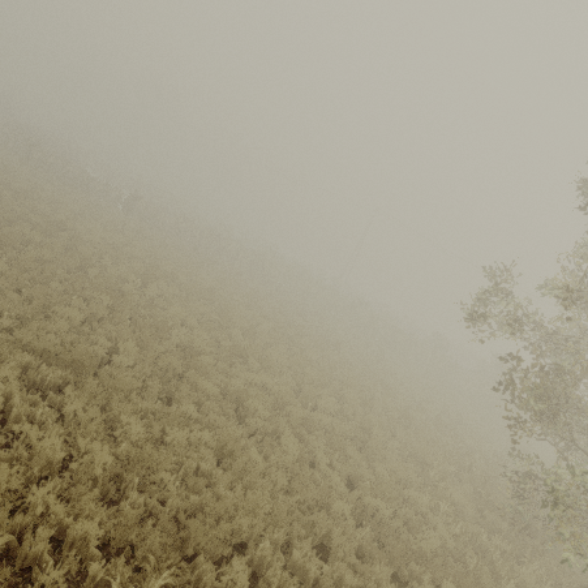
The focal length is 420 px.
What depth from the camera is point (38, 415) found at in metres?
7.05

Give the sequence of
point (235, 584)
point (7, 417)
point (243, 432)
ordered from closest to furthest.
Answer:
point (235, 584) < point (7, 417) < point (243, 432)

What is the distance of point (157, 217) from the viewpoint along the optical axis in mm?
29545

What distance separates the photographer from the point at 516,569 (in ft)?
32.7

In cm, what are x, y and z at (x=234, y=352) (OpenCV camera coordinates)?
(-200, 189, 1423)

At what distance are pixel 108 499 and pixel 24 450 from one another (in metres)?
1.41

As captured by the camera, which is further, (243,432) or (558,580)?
(558,580)

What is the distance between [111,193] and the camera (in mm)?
29614

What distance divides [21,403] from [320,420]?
8.19m

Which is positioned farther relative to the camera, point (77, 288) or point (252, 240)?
point (252, 240)

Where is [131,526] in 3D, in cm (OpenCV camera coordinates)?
(-223, 314, 612)

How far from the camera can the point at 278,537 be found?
732cm

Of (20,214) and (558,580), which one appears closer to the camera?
(558,580)

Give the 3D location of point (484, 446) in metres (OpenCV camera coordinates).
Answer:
(7.93, 6.25, 18.12)

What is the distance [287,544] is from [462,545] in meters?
4.67

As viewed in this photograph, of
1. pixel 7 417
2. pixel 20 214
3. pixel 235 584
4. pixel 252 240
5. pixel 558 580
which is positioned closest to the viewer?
pixel 235 584

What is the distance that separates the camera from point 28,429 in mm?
6522

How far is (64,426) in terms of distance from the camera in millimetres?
7187

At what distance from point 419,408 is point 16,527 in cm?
1714

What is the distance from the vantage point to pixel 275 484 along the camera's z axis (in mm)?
8784

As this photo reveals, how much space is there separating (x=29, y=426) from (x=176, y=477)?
8.44ft

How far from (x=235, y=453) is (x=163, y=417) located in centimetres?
159

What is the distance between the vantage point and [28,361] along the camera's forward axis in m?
8.19
